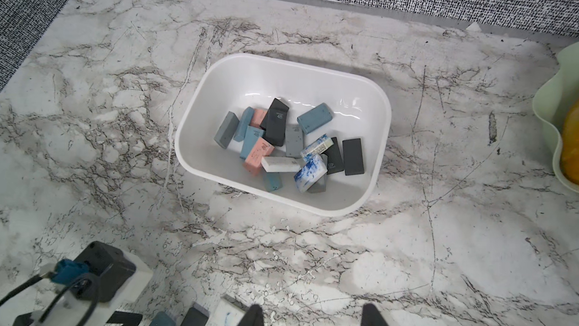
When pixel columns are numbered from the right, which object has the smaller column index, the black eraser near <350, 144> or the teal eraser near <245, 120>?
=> The black eraser
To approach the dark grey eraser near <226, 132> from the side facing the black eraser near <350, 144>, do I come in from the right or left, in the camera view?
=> Right
